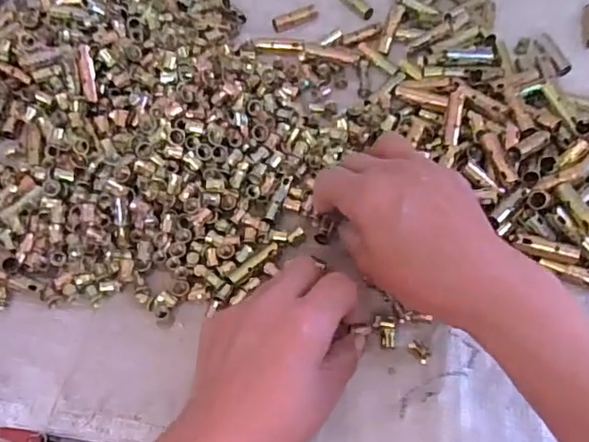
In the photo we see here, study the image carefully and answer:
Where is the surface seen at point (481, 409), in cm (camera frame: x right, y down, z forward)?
(11.4, 11.4, 31.4)

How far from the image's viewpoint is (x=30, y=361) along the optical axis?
0.339 meters

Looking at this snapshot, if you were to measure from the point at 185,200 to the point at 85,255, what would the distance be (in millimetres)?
78

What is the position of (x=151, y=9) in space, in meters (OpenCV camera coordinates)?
(-0.115, -0.169, 0.459)

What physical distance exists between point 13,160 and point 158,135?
127 millimetres

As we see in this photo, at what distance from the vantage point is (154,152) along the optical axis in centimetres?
38.5

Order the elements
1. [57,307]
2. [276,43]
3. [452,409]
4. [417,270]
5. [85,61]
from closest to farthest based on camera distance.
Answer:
[417,270] → [452,409] → [57,307] → [85,61] → [276,43]

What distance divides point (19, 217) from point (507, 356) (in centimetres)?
33.1

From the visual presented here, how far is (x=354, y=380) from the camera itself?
330mm

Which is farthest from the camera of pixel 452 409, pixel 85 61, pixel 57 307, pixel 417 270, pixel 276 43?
pixel 276 43

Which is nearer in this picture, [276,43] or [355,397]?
[355,397]

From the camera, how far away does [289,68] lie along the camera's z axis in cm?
45.5

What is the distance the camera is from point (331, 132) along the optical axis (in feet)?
1.371

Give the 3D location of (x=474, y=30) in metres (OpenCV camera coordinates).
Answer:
(0.145, -0.151, 0.450)

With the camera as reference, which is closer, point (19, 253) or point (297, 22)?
point (19, 253)

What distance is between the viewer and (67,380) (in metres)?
0.329

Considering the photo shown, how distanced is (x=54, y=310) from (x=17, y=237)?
0.062 metres

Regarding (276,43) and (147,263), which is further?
(276,43)

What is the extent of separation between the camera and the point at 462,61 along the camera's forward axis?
429 millimetres

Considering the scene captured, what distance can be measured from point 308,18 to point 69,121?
223 millimetres

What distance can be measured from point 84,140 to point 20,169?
5.3 centimetres

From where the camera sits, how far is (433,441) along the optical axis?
0.307 m

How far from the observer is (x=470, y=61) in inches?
16.89
